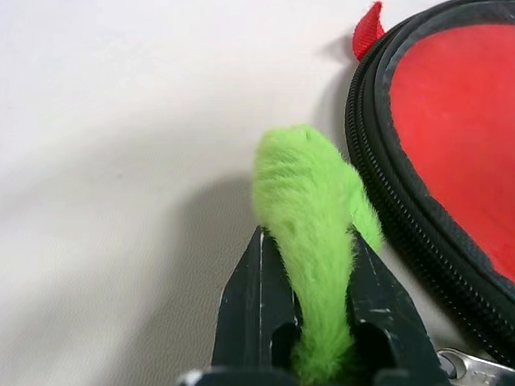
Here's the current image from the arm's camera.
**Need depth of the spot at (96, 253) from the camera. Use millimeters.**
~117 mm

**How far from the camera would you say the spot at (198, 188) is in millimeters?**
~130 mm

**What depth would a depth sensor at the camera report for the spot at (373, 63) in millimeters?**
~154 mm

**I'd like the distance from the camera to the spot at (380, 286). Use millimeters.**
~64 mm

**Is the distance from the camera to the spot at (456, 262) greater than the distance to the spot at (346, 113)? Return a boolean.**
False

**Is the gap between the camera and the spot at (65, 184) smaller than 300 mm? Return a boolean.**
True

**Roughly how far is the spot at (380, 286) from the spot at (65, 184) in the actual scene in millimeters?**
~116 mm

